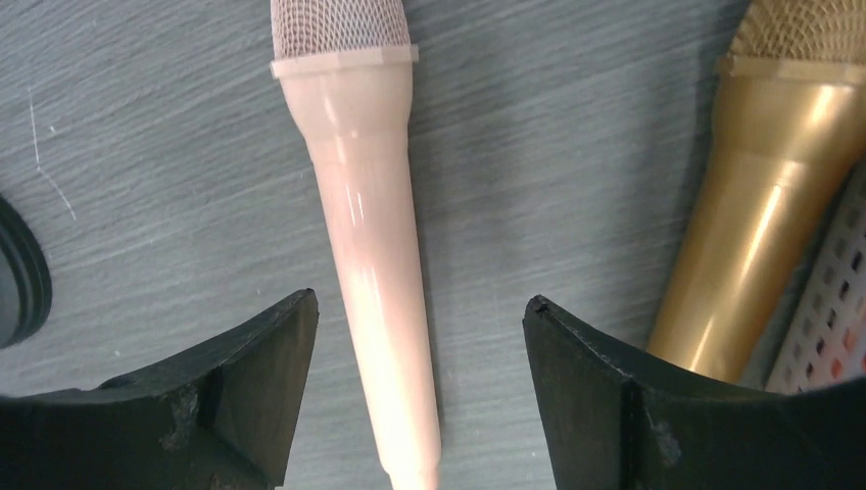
[INFO] lateral gap to the white basket @ (822, 354): right: 5.2 inches
[INFO] the white basket @ (822, 354) range from camera: 5.6 inches
[INFO] closer to gripper tips (the golden-brown microphone @ (788, 109), the peach-pink microphone @ (347, 55)): the peach-pink microphone
